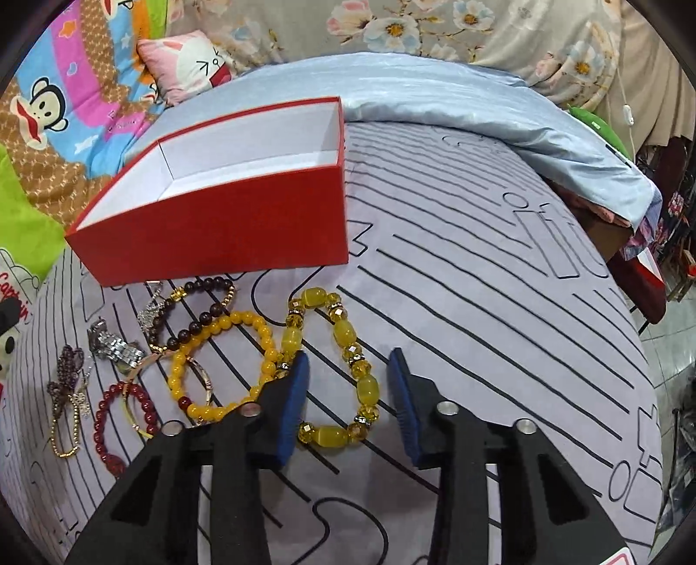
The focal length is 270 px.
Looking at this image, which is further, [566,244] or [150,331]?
[566,244]

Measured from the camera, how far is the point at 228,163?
0.270m

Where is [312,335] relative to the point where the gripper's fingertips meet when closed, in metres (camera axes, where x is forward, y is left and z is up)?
(0.009, 0.020, 0.014)

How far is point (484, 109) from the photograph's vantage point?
1.089 ft

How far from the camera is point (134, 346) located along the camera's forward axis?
5.13 inches

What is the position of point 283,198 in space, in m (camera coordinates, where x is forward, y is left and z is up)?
(0.124, 0.032, 0.046)

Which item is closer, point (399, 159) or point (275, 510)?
point (275, 510)

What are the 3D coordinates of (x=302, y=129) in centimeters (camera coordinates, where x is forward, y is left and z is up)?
(24.9, 5.1, 17.5)

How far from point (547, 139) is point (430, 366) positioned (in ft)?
1.419

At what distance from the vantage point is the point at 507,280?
15.0cm

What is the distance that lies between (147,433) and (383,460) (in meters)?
0.127

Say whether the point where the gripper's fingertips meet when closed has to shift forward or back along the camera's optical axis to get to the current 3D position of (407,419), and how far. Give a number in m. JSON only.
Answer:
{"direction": "back", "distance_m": 0.051}

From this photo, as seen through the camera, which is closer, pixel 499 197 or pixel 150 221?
pixel 150 221

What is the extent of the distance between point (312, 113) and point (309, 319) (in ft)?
0.727

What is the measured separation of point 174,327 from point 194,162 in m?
0.228

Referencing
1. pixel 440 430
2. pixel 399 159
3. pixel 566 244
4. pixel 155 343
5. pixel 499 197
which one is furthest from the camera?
pixel 399 159

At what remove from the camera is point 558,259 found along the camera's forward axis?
15.7 cm

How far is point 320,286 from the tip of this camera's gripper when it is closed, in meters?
0.052

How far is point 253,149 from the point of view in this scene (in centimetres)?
26.1

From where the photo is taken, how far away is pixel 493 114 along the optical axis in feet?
1.033

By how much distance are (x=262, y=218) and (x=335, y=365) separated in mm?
84

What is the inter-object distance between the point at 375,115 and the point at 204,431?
39.6 cm

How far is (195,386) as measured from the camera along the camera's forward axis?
122 mm

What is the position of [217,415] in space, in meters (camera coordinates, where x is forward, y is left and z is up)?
(0.106, 0.062, -0.058)

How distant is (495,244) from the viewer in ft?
0.552

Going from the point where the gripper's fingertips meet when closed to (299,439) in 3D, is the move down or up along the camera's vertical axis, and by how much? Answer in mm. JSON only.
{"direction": "down", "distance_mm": 29}

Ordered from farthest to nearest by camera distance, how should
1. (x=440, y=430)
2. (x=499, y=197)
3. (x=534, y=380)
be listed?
(x=499, y=197) → (x=534, y=380) → (x=440, y=430)
